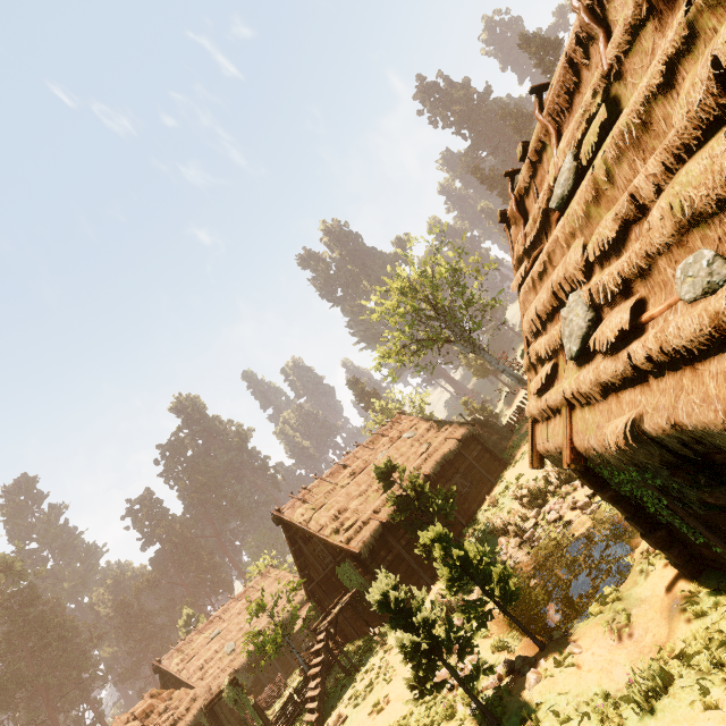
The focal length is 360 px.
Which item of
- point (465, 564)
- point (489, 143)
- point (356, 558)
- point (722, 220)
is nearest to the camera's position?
point (722, 220)

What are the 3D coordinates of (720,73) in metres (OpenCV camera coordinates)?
(3.06, -2.48, 3.11)

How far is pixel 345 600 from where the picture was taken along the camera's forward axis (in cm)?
1700

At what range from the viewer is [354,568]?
1738cm

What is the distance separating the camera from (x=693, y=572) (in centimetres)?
679

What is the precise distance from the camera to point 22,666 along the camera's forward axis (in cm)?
4594

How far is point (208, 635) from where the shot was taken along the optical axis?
29.9 m

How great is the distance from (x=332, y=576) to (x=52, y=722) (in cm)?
5081

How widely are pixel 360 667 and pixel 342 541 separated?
4914 mm

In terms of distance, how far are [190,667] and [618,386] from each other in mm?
35668

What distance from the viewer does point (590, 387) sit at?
207 inches

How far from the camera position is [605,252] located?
508 cm

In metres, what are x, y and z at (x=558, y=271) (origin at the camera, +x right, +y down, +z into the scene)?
(3.37, -1.57, 6.25)

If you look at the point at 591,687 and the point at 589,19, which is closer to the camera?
the point at 589,19

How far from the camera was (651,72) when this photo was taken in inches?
146

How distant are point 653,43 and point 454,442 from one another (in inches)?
836

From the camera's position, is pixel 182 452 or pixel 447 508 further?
pixel 182 452

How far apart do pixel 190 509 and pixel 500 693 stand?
77.6 metres

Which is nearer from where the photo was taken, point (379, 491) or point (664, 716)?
point (664, 716)

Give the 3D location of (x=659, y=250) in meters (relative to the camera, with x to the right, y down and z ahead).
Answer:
(3.17, -1.20, 3.87)

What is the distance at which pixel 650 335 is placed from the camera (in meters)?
3.86

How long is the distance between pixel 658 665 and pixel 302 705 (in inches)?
718

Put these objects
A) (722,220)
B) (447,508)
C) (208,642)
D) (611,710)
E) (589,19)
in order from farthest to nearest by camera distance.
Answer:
(208,642), (447,508), (611,710), (589,19), (722,220)
